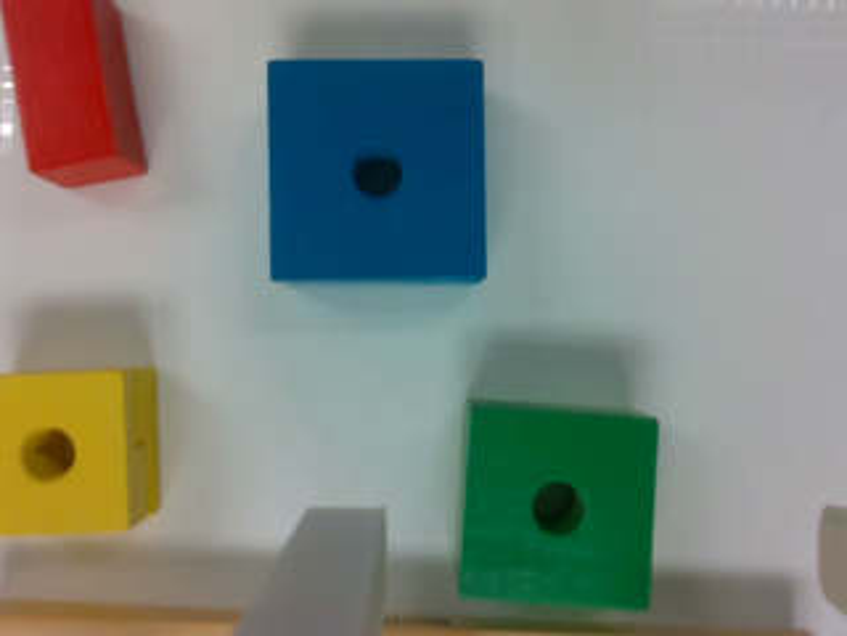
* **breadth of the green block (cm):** 6
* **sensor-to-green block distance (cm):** 27
